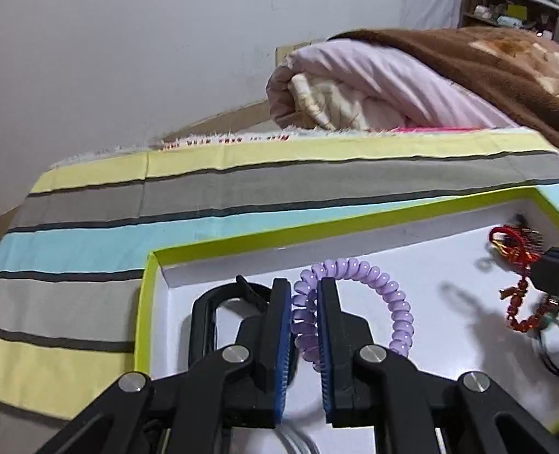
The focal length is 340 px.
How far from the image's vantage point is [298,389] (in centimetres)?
15.1

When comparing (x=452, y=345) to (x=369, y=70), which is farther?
(x=369, y=70)

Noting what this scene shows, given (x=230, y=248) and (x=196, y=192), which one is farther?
(x=196, y=192)

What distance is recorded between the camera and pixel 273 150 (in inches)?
11.61

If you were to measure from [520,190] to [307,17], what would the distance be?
4.141ft

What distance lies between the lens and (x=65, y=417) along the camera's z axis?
0.134m

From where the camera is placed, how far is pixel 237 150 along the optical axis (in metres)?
0.297

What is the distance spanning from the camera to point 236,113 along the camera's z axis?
126.5 cm

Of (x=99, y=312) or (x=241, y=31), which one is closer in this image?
(x=99, y=312)

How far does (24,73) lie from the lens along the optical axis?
2.352ft

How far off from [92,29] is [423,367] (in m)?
1.108

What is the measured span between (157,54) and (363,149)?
950 mm

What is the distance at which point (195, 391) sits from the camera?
6.3 cm

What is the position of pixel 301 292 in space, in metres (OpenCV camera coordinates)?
(0.008, 0.026, 0.130)

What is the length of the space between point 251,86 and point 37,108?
0.804 meters

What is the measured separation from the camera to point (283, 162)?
281mm

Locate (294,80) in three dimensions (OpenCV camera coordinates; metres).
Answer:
(0.024, -0.259, 0.557)

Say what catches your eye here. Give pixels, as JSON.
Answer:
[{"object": "purple spiral bracelet", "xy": [381, 287]}]
